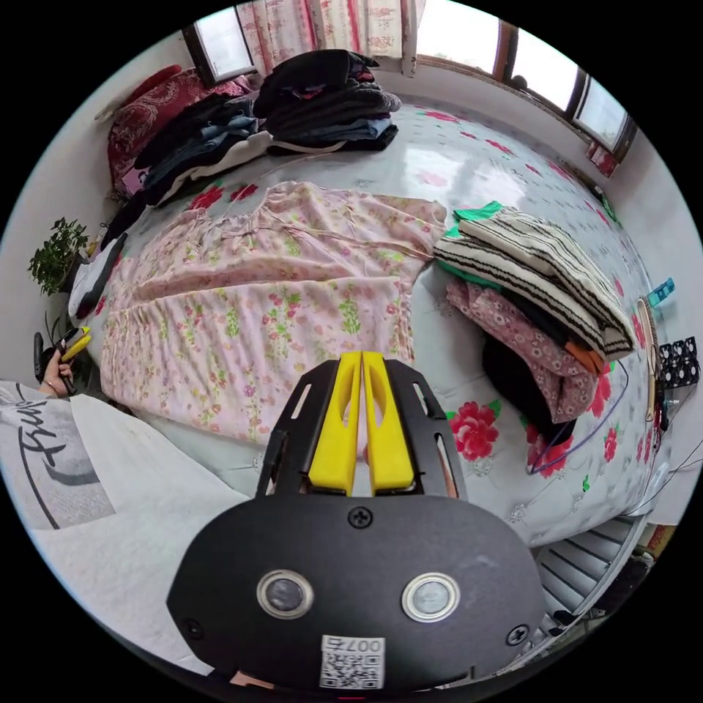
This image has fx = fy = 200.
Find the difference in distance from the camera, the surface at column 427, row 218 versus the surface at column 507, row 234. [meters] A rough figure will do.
0.10 m
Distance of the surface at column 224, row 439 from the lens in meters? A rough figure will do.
0.25 m
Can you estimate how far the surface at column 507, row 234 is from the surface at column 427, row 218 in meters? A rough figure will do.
0.15 m
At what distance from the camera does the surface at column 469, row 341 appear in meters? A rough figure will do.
0.27 m
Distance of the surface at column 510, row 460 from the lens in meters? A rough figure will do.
0.22 m
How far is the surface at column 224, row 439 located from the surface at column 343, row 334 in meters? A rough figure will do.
0.23 m
